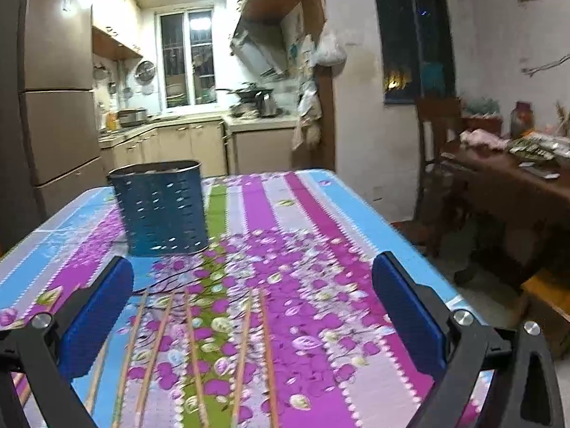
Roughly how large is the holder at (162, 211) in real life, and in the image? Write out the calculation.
Physical size ≈ 16.0 cm
Edges: (152, 162), (164, 256)
Apparent size = √((164 − 152)² + (256 − 162)²) = 95 px
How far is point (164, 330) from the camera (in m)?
0.287
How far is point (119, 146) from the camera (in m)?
1.869
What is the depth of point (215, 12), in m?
3.334
